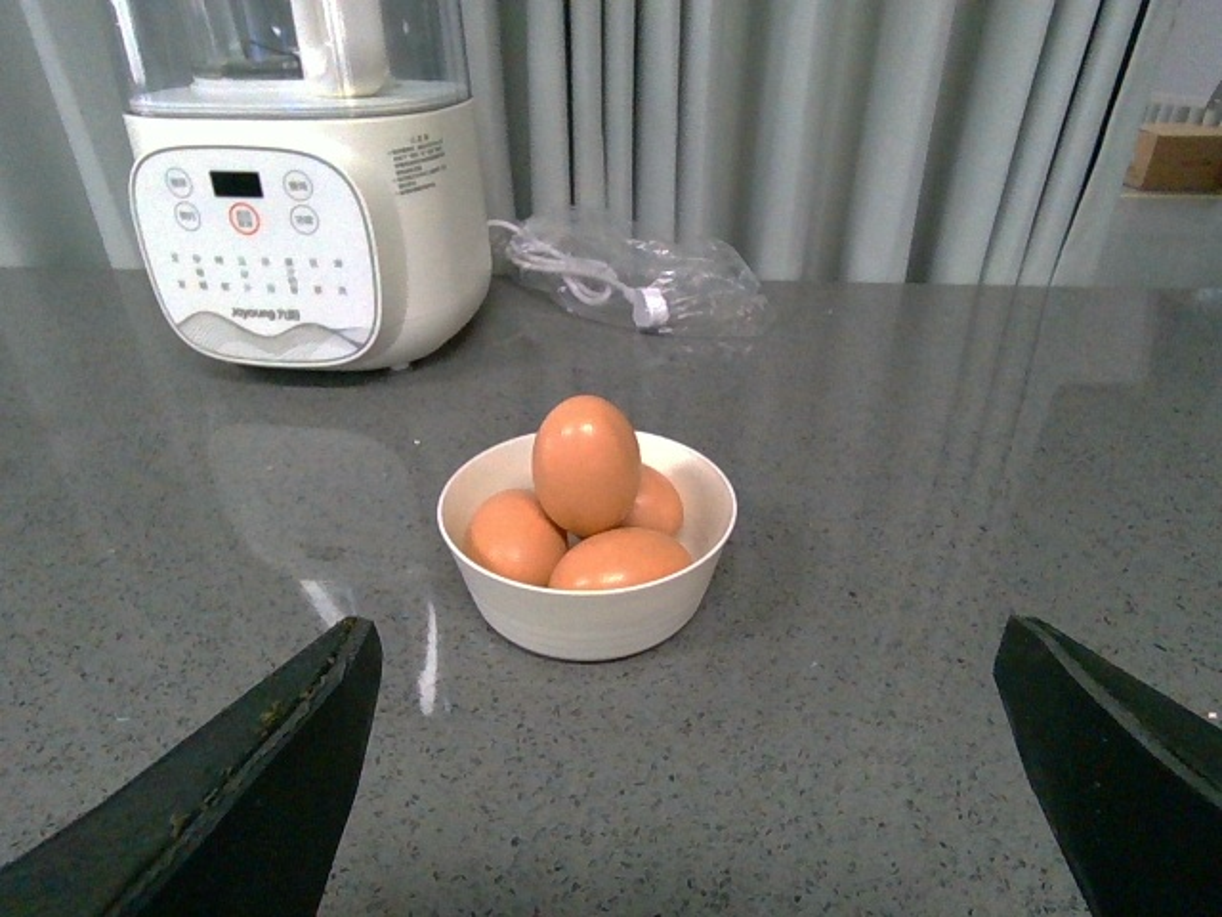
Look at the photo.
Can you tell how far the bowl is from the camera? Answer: ~26.8 cm.
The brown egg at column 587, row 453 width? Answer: ~4.1 cm.
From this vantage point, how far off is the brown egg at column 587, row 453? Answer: ~28.2 cm.
